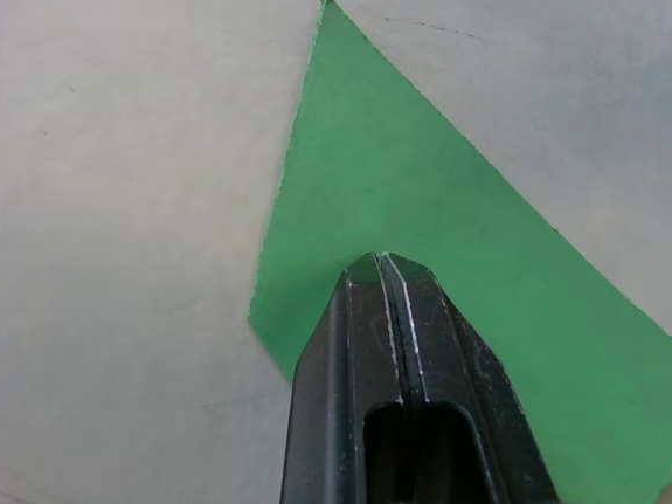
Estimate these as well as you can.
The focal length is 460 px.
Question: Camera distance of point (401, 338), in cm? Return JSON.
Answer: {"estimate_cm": 6.9}

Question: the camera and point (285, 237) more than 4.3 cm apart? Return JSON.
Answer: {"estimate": true}

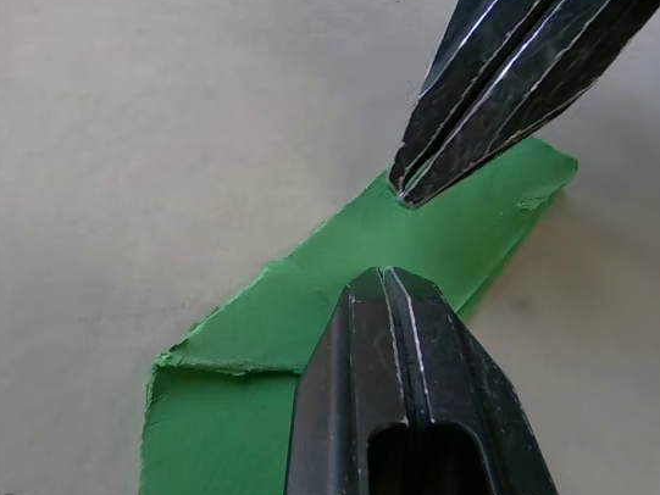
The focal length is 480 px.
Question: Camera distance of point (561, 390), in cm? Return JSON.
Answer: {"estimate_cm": 9.6}

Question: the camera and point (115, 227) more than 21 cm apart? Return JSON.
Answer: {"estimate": false}

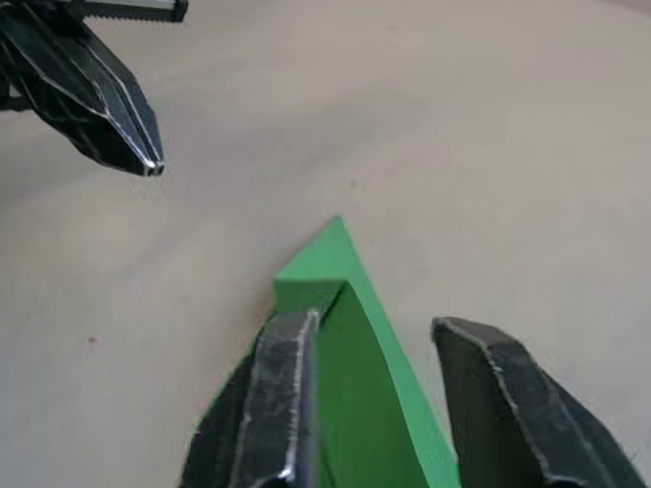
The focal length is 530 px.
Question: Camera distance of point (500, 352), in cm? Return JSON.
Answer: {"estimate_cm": 7.6}

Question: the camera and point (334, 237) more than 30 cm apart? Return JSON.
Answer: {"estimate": false}

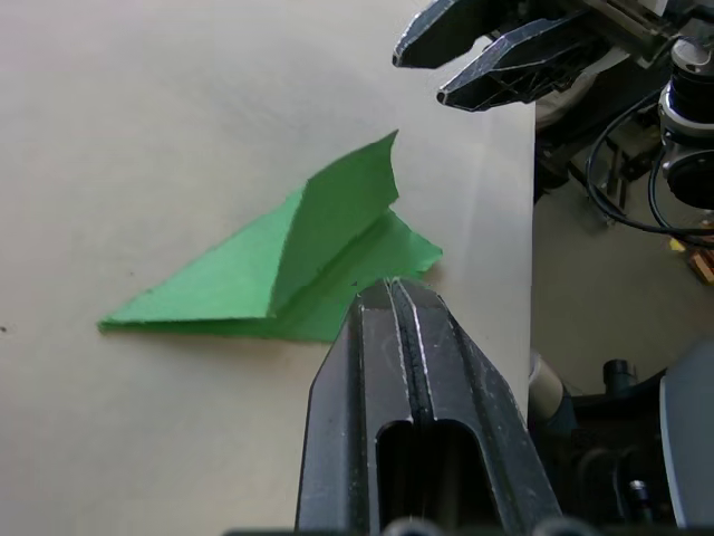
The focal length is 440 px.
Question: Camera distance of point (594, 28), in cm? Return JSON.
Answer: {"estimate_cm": 16.7}

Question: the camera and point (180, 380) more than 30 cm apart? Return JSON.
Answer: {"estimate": false}

